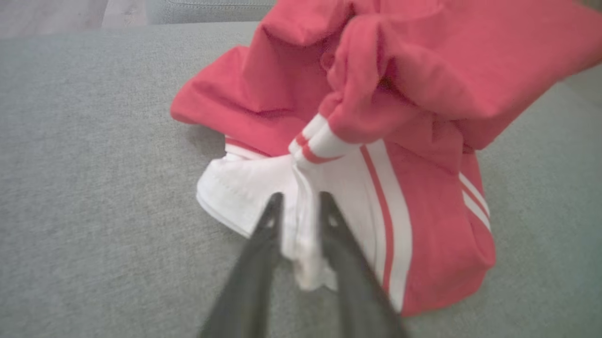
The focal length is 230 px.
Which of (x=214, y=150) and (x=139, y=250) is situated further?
(x=214, y=150)

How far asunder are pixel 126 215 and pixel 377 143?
5.56 inches

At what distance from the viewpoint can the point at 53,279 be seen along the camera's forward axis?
0.097m

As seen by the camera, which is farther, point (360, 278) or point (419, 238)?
point (419, 238)

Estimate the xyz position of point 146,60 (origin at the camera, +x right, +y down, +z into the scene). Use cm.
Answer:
(-13.8, -10.6, 20.0)

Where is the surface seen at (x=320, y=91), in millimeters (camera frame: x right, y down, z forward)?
(10, -48, 124)

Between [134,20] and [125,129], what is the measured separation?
131.2 centimetres

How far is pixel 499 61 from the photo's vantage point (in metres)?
0.081

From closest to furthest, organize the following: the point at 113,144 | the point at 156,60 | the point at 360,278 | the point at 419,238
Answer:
the point at 360,278 → the point at 419,238 → the point at 113,144 → the point at 156,60

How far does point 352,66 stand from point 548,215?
0.236 meters

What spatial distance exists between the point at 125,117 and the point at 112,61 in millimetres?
83

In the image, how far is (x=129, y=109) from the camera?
160 mm

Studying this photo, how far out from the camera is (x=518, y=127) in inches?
9.69

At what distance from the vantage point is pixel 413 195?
0.384 ft

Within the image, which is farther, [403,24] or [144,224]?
[144,224]

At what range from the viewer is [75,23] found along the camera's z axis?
3.113ft

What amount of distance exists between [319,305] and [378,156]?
84 millimetres

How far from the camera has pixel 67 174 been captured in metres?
0.125

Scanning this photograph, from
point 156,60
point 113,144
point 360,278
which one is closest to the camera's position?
point 360,278

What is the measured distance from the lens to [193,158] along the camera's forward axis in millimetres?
144

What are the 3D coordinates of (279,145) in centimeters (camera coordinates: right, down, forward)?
(-1.2, -1.9, 13.1)

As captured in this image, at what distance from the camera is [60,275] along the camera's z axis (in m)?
0.099

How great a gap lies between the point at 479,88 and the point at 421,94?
29mm
